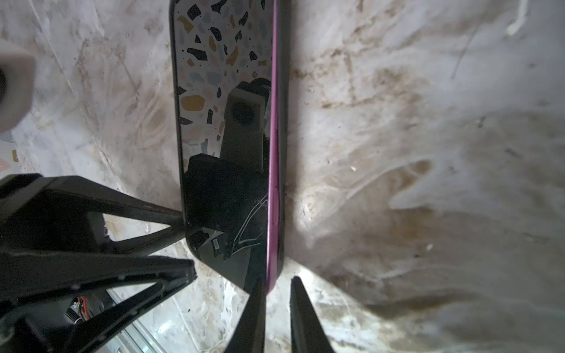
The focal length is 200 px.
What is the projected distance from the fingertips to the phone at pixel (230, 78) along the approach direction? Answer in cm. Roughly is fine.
4cm
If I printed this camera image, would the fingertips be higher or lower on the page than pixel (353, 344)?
higher
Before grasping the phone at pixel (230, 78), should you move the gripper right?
no
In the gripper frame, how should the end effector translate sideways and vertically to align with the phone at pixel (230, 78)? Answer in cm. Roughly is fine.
2cm left, 8cm up
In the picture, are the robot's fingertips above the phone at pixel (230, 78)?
no
